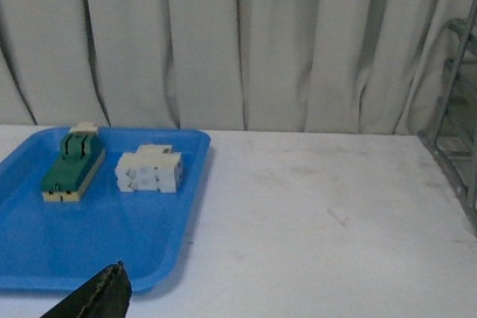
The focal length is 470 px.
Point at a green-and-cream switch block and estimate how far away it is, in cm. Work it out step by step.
Position in the image: (73, 165)
Endpoints: (57, 157), (94, 175)
Apparent size = √((94 - 57)² + (175 - 157)²) = 41 px
Physical size ≈ 5.5 cm
Depth = focal length · physical size / apparent size = 470 · 5.5 / 41 = 63.0 cm
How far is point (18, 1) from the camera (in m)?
0.643
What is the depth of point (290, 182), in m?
0.632
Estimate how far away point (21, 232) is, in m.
0.534
